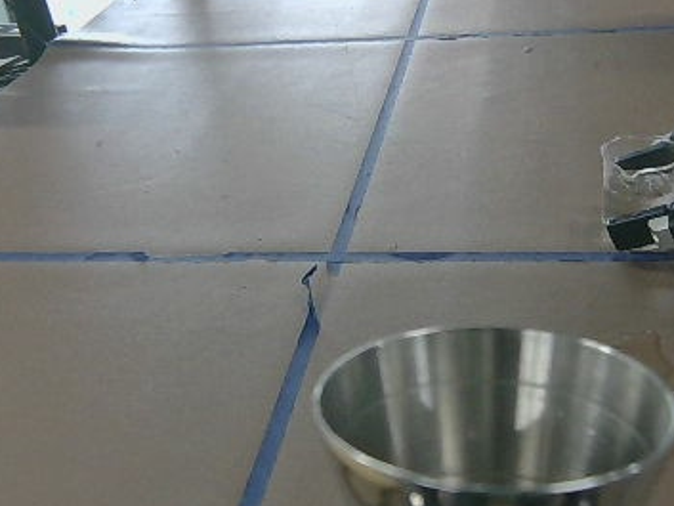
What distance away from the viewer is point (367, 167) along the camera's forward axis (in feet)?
2.24

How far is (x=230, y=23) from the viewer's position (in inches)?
39.73

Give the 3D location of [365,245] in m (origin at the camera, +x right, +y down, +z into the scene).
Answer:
(0.019, -0.005, 0.589)

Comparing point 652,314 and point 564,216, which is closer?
point 652,314

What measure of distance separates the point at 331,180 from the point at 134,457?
0.926 ft

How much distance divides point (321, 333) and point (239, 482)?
11.3cm

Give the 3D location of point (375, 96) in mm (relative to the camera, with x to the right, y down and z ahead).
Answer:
(34, -140, 792)

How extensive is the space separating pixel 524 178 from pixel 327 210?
0.473ft

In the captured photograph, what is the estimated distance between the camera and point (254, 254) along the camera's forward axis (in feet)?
1.96

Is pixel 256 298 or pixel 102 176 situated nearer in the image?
pixel 256 298

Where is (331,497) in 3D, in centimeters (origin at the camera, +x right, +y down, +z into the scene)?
(-0.2, 11.2, 41.4)

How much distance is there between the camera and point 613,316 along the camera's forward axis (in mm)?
493

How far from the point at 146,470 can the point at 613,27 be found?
0.65 m

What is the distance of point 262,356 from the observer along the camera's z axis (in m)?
0.51

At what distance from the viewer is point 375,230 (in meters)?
0.60

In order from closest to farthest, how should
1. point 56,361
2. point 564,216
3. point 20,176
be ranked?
point 56,361 → point 564,216 → point 20,176

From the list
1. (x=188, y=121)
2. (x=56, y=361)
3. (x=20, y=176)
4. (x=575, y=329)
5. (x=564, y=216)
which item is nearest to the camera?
(x=575, y=329)

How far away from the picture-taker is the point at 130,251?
62.1cm

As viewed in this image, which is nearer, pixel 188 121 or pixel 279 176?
pixel 279 176

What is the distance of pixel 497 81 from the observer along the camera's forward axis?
788mm

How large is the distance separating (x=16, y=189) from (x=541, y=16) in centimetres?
54.1

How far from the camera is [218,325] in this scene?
53.6 cm

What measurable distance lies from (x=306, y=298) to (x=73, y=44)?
59.0 centimetres
